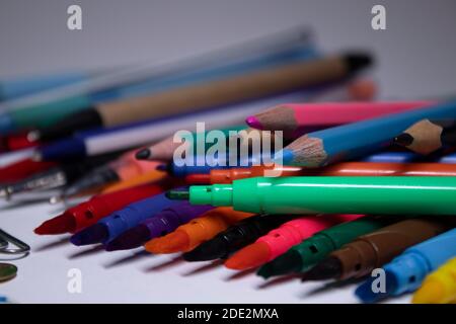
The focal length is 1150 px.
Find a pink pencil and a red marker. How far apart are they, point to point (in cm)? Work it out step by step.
Pink pencil: at (324, 115), depth ≈ 35.8 cm
Red marker: at (98, 209), depth ≈ 34.0 cm
Difference across the image ≈ 7.4 cm
Depth difference = 35.8 - 34.0 = 1.8 cm
Distance = sqrt(difference across the image^2 + depth difference^2) = sqrt(7.4^2 + 1.8^2) = 7.6 cm
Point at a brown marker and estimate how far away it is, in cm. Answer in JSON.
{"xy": [375, 249], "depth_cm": 30.0}
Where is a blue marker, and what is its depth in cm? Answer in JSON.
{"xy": [123, 220], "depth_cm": 32.7}
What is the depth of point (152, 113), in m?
0.446
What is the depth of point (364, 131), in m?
0.343
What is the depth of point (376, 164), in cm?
34.0
